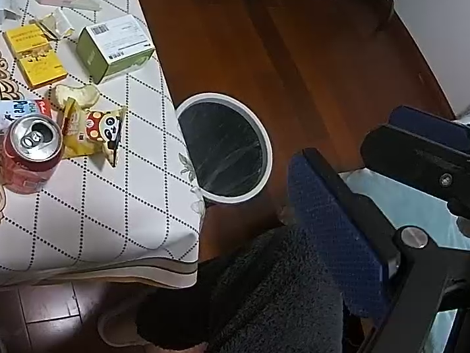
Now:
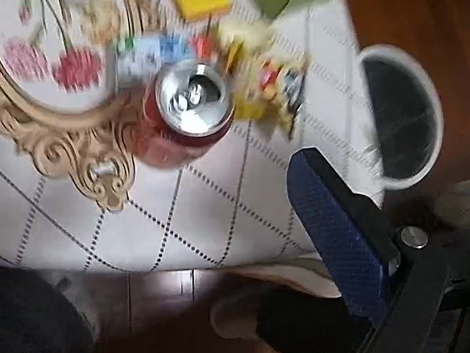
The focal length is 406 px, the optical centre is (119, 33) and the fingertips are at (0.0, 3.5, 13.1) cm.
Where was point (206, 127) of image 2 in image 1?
[45, 156]
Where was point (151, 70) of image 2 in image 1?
[8, 124]
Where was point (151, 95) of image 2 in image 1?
[7, 138]
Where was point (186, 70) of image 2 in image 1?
[30, 120]
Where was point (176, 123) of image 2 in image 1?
[25, 154]
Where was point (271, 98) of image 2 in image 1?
[95, 138]
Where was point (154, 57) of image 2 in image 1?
[10, 116]
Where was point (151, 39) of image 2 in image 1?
[7, 103]
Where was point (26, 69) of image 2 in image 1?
out of view
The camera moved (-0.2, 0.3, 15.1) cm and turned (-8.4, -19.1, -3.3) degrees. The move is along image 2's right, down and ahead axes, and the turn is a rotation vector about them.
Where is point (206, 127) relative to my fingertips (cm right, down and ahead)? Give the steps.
Same point in image 1: (45, 156)
Lens distortion: too large to triangulate
Estimated depth: about 24.6 cm
Right of the camera: about 5.5 cm
Down from the camera: about 5.9 cm
From the fingertips = (right, down, depth) - fingertips = (5.5, 5.9, 24.6) - (0.0, 3.5, 13.1) = (5.5, 2.4, 11.5) cm
Between the fingers? no
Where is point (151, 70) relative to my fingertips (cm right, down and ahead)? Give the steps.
Same point in image 1: (8, 124)
Lens distortion: too large to triangulate
Estimated depth: about 34.5 cm
Right of the camera = (x - centre x) * depth / focal length = (151 - 119) * 34.5 / 406 = 2.7 cm
Down from the camera = (y - centre y) * depth / focal length = (70 - 33) * 34.5 / 406 = 3.1 cm
From the fingertips = (right, down, depth) - fingertips = (2.7, 3.1, 34.5) - (0.0, 3.5, 13.1) = (2.7, -0.4, 21.4) cm
Between the fingers? no
